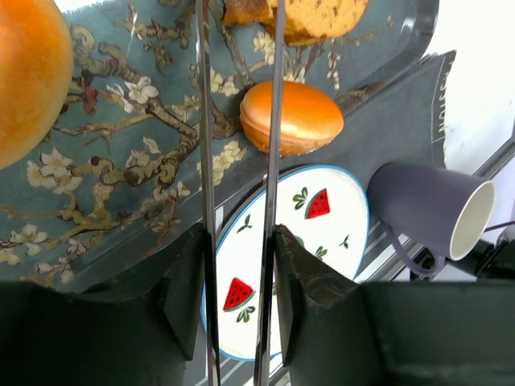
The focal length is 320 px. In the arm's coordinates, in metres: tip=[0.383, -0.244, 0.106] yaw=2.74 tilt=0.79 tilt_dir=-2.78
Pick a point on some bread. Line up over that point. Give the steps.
Bread: pixel (314, 20)
Going straight down, the gripper lands at: (169, 183)
Offset right in the image ≈ 0.097 m
Offset up in the image ≈ 0.102 m
Image right, in the arm's axes = (cos(yaw), sin(yaw)) = (cos(2.74), sin(2.74)) = (-0.920, 0.391)
Image up, in the arm's axes = (-sin(yaw), cos(yaw)) = (-0.391, -0.920)
Move = offset right × image right + offset up × image up = 0.097 × (-0.920, 0.391) + 0.102 × (-0.391, -0.920) = (-0.129, -0.056) m
New position = tip + move = (0.383, -0.244) + (-0.129, -0.056) = (0.254, -0.300) m
Length of the move = √((-0.129)² + (-0.056)²) = 0.141 m
Lined up before moving (within 0.02 m)? 0.141 ≥ 0.02, so no
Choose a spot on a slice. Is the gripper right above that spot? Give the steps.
Slice: pixel (240, 293)
Going straight down, the gripper lands at: (169, 183)
Offset right in the image ≈ 0.055 m
Offset up in the image ≈ -0.116 m
Image right, in the arm's axes = (cos(yaw), sin(yaw)) = (cos(2.74), sin(2.74)) = (-0.920, 0.391)
Image up, in the arm's axes = (-sin(yaw), cos(yaw)) = (-0.391, -0.920)
Move = offset right × image right + offset up × image up = 0.055 × (-0.920, 0.391) + (-0.116) × (-0.391, -0.920) = (-0.005, 0.128) m
New position = tip + move = (0.383, -0.244) + (-0.005, 0.128) = (0.378, -0.116) m
Length of the move = √((-0.005)² + 0.128²) = 0.128 m
Lined up (within 0.02 m)? 0.128 ≥ 0.02, so no
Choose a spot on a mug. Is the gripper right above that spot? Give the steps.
Mug: pixel (440, 207)
Going straight down, the gripper lands at: (169, 183)
Offset right in the image ≈ 0.225 m
Offset up in the image ≈ -0.047 m
Image right, in the arm's axes = (cos(yaw), sin(yaw)) = (cos(2.74), sin(2.74)) = (-0.920, 0.391)
Image up, in the arm's axes = (-sin(yaw), cos(yaw)) = (-0.391, -0.920)
Move = offset right × image right + offset up × image up = 0.225 × (-0.920, 0.391) + (-0.047) × (-0.391, -0.920) = (-0.189, 0.131) m
New position = tip + move = (0.383, -0.244) + (-0.189, 0.131) = (0.194, -0.113) m
Length of the move = √((-0.189)² + 0.131²) = 0.230 m
Lined up (within 0.02 m)? 0.230 ≥ 0.02, so no
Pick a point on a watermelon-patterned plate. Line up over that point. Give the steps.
Watermelon-patterned plate: pixel (323, 205)
Going straight down, the gripper lands at: (169, 183)
Offset right in the image ≈ 0.151 m
Offset up in the image ≈ -0.052 m
Image right, in the arm's axes = (cos(yaw), sin(yaw)) = (cos(2.74), sin(2.74)) = (-0.920, 0.391)
Image up, in the arm's axes = (-sin(yaw), cos(yaw)) = (-0.391, -0.920)
Move = offset right × image right + offset up × image up = 0.151 × (-0.920, 0.391) + (-0.052) × (-0.391, -0.920) = (-0.119, 0.107) m
New position = tip + move = (0.383, -0.244) + (-0.119, 0.107) = (0.264, -0.137) m
Length of the move = √((-0.119)² + 0.107²) = 0.160 m
Lined up before moving (within 0.02 m)? 0.160 ≥ 0.02, so no
